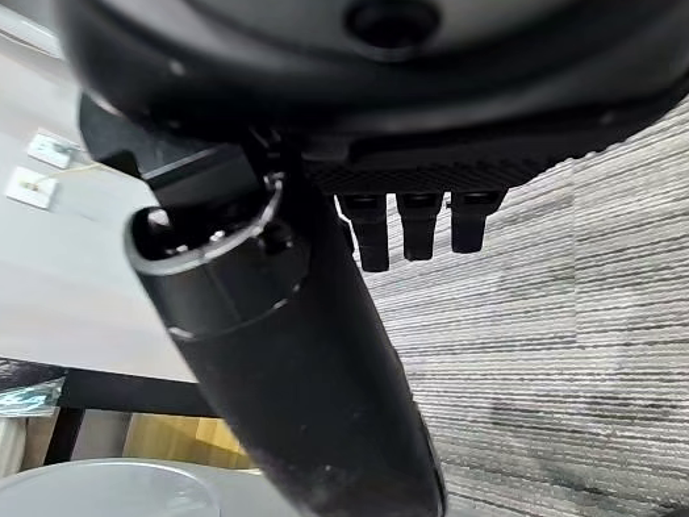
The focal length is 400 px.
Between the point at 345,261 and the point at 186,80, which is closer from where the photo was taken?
the point at 186,80

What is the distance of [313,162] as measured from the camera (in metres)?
0.063

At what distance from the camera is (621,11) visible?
0.043m

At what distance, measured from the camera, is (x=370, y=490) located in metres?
0.084

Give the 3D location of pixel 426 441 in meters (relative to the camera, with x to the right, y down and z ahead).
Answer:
(0.020, 0.045, 0.093)

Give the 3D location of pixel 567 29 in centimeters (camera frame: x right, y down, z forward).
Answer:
(2.5, -2.5, 4.4)

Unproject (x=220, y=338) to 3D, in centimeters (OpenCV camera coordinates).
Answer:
(-2.0, 1.3, 6.5)

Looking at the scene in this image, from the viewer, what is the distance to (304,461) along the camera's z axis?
0.258 ft

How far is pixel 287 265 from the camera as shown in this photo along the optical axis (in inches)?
2.46

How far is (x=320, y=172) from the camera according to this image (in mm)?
67

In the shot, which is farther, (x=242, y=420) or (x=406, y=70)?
(x=242, y=420)

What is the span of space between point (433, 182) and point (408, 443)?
0.057m

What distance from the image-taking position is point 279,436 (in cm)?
7.5

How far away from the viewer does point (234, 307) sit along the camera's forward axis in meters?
0.062

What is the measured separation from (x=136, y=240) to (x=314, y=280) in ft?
0.091

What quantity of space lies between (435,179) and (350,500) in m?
0.070

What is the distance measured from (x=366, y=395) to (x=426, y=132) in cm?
4.9

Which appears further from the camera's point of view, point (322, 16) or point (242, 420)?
point (242, 420)

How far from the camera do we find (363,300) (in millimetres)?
76

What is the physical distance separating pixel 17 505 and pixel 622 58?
0.140m

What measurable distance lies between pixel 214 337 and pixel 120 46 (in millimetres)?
40
